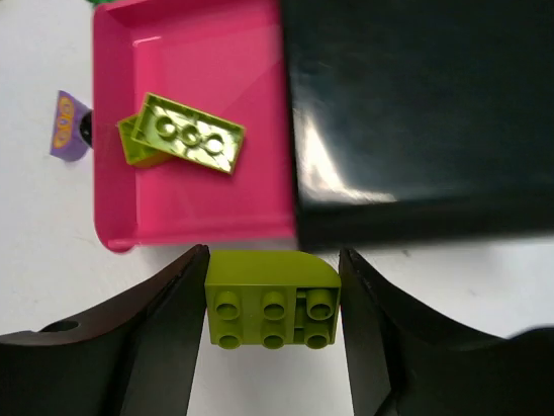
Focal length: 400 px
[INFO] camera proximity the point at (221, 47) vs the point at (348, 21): The point at (348, 21)
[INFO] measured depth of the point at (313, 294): 133 millimetres
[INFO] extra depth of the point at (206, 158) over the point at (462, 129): 54 millimetres
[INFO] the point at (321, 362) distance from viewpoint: 376 millimetres
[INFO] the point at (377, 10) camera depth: 216 millimetres
